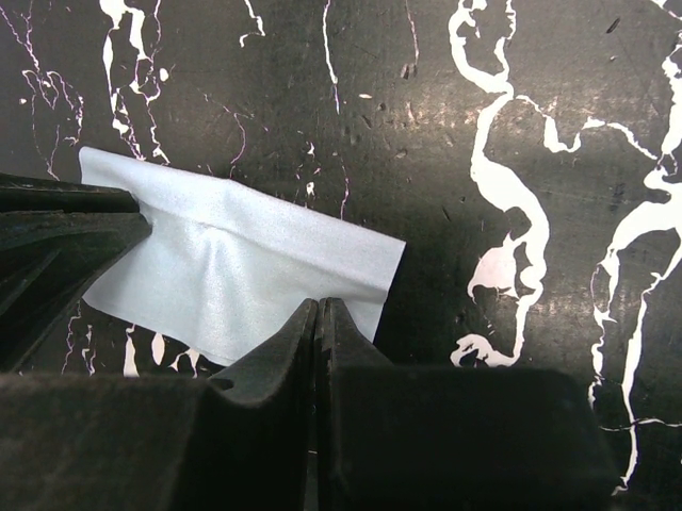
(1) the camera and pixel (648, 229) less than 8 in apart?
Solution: Yes
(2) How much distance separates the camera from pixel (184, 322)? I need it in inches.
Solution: Its depth is about 7 in.
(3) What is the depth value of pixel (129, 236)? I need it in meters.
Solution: Somewhere near 0.16 m.
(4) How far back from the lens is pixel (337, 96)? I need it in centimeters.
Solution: It's roughly 14 cm from the lens.
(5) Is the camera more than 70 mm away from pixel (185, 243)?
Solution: Yes
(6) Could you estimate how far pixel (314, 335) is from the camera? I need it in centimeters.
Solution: Depth: 12 cm.
